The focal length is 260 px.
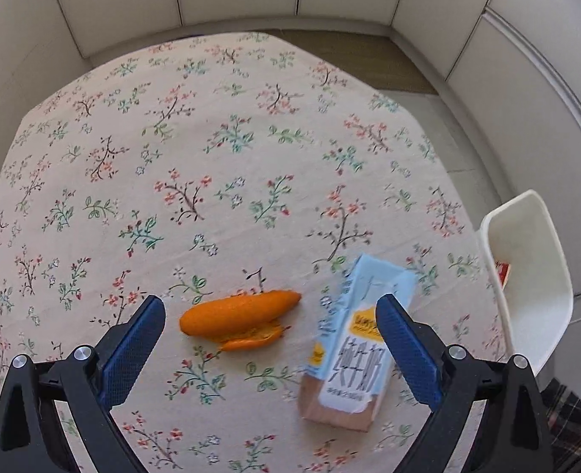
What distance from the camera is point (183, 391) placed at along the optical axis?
16.0cm

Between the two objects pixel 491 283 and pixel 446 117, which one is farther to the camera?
pixel 446 117

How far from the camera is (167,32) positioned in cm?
63.0

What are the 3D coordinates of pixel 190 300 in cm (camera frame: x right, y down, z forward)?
(-7.6, 4.9, 18.5)

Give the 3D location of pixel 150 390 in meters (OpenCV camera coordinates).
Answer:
(-0.105, 0.122, 0.155)

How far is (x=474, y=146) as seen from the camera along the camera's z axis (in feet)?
2.11

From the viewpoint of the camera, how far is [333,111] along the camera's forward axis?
0.866ft

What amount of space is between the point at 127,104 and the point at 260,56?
0.595 ft

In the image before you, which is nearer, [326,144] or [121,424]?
[121,424]

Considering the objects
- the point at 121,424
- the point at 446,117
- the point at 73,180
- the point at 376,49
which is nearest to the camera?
the point at 121,424

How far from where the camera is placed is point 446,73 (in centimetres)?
60.8

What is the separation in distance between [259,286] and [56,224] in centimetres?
22.0

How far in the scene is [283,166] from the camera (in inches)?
9.16

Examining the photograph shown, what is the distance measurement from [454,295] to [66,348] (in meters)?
0.36

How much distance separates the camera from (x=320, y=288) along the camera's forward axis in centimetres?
19.8

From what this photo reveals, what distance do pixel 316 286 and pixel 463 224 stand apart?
17.3 cm

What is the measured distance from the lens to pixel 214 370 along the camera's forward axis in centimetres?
16.9

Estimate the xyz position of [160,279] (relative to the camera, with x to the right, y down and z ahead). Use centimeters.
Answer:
(-10.2, 3.5, 18.7)

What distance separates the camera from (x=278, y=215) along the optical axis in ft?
0.70

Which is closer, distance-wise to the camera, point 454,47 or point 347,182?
point 347,182

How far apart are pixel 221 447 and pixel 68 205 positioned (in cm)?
26.5

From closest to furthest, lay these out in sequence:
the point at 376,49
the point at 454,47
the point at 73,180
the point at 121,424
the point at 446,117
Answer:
the point at 121,424 → the point at 73,180 → the point at 454,47 → the point at 446,117 → the point at 376,49

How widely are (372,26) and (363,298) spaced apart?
1.11 metres
